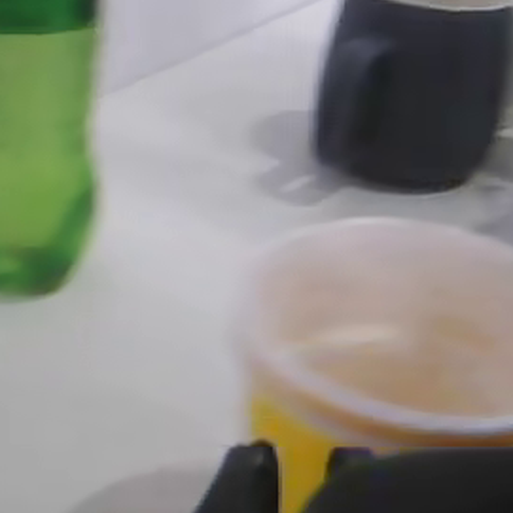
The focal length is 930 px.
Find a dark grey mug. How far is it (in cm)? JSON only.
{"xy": [417, 70], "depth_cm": 39.8}
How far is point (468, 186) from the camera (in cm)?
44.1
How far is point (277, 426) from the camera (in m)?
0.172
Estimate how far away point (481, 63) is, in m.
0.404
